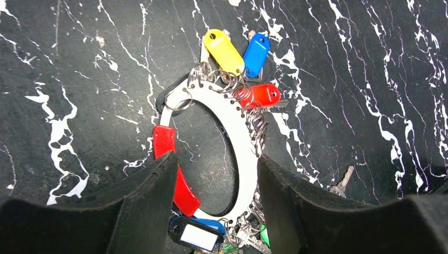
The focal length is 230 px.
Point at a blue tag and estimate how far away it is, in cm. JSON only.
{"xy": [255, 54], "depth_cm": 22.4}
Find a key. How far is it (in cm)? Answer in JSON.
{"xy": [339, 187], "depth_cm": 25.9}
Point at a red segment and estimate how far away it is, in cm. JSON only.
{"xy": [187, 201], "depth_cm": 19.2}
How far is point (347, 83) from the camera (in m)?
0.27
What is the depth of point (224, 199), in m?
0.21
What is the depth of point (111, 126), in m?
0.18
